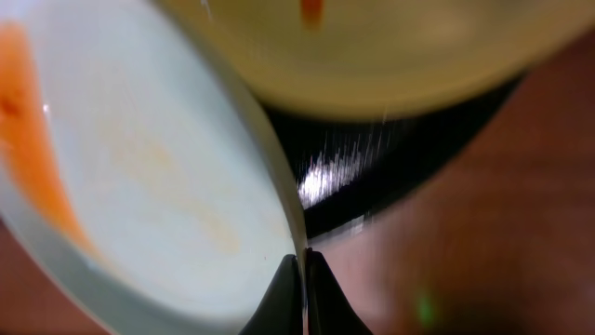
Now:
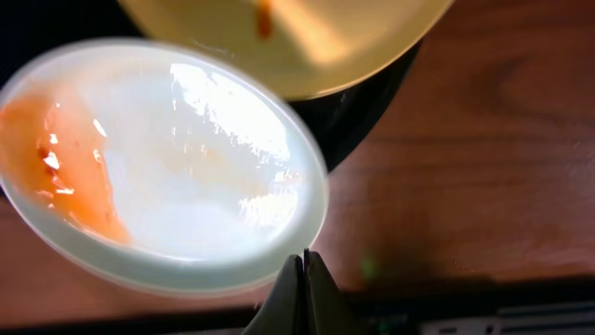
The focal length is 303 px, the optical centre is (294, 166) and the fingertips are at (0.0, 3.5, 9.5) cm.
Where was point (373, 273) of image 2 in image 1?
[434, 321]
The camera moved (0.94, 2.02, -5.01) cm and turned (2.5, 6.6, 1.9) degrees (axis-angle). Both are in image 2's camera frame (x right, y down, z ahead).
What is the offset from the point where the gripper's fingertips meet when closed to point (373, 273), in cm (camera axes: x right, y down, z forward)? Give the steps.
In image 1: (434, 321)
Lens distortion: small
Corrected for the turn = (434, 321) rotated by (-2.5, -6.6, -1.9) degrees = (401, 326)
Disparity in y = 326 − 273 = 53 px
Pixels from centre = 326 − 166 = 160 px
Depth = (focal length × move down − pixels from centre × move ahead) / disparity = (303 × 2.02 − 160 × (-5.01)) / 53 = (612.06 − (-801.6)) / 53 = 1413.66 / 53 = 26.7 cm
Right of the camera = (x − centre x) × depth / focal length = (373 − 294) × 26.7 / 303 = 7.0 cm
Down from the camera = (y − centre y) × depth / focal length = (273 − 166) × 26.7 / 303 = 9.4 cm
Offset = (right, down, depth) − fingertips = (7.0, 9.4, 26.7) − (0.0, 3.5, 9.5) = (7.0, 5.9, 17.2) cm
Would the fingertips close on that exact spot? no
